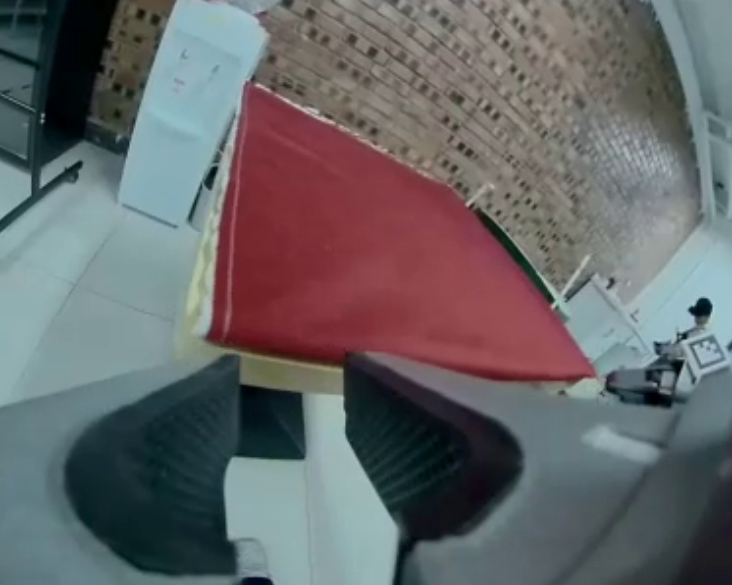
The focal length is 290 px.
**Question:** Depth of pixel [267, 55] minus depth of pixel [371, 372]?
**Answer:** ~0.83 meters

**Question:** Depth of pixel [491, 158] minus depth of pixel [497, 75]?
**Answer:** ~0.36 meters

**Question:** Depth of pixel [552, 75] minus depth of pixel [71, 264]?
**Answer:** ~0.61 meters

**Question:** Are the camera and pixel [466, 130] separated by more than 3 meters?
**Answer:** no

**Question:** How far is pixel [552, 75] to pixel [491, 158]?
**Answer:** ~0.58 meters

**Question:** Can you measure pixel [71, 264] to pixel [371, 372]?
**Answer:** ~1.09 meters

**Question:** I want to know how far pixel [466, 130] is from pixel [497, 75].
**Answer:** ~0.33 meters

